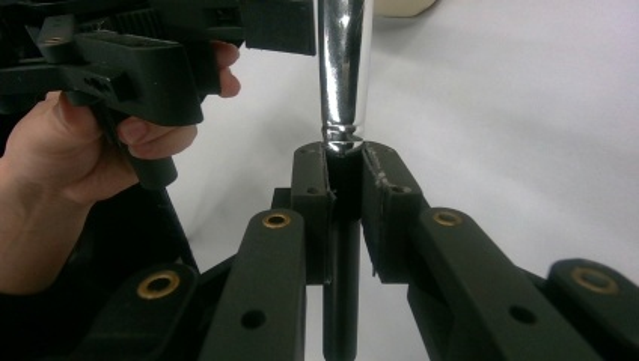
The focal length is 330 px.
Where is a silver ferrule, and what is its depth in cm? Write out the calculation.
Pixel: (344, 15)
Edge pixels: (320, 77), (366, 77)
Span in pixels = 366 - 320 = 46 px
True span: about 1.1 cm
Depth = focal length * true span / span in pixels = 330 * 1.1 / 46 = 7.9 cm
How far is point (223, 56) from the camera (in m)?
0.18
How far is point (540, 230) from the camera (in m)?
0.15
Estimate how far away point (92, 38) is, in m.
0.09
